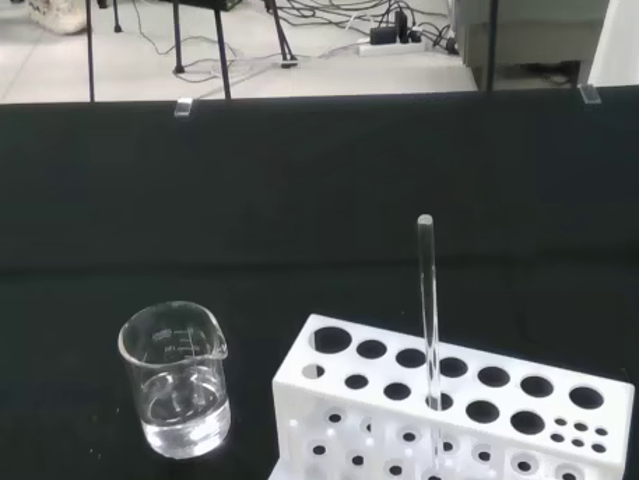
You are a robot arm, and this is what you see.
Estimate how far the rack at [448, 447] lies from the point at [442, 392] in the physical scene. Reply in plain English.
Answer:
The point at [442, 392] and the rack at [448, 447] are 42 millimeters apart.
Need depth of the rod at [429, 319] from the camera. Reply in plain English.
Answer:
The rod at [429, 319] is at a depth of 473 millimeters.
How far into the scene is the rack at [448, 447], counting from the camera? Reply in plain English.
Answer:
The photo places the rack at [448, 447] at a depth of 562 millimeters.
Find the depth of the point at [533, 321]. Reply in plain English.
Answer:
From the viewpoint of this photo, the point at [533, 321] is 724 millimeters away.
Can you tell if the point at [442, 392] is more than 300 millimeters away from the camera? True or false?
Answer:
true
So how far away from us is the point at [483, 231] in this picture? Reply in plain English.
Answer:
The distance between the camera and the point at [483, 231] comes out to 831 millimeters.
